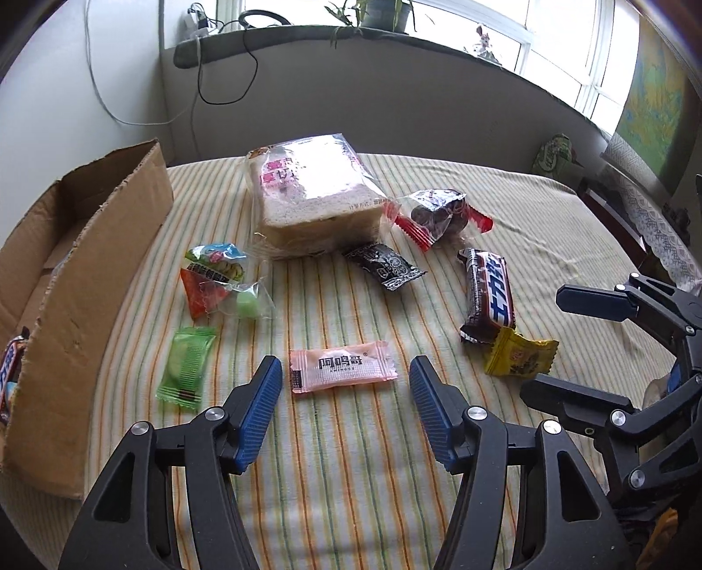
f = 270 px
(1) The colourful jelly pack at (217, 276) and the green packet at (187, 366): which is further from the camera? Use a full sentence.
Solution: Of the colourful jelly pack at (217, 276) and the green packet at (187, 366), the one with the larger depth is the colourful jelly pack.
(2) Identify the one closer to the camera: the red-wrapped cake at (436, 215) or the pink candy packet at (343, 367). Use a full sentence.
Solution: Looking at the red-wrapped cake at (436, 215) and the pink candy packet at (343, 367), what sits nearer the lens is the pink candy packet.
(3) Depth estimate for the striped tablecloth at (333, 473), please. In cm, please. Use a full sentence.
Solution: Looking through the camera, the striped tablecloth at (333, 473) is about 9.4 cm away.
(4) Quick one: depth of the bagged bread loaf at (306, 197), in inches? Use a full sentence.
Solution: Measured from the camera, the bagged bread loaf at (306, 197) is 6.3 in away.
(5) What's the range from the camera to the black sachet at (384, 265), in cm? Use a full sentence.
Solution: From the viewpoint of this photo, the black sachet at (384, 265) is 16.1 cm away.
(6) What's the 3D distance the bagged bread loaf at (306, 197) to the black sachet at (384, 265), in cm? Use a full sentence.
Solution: distance from the bagged bread loaf at (306, 197) to the black sachet at (384, 265) is roughly 6.4 cm
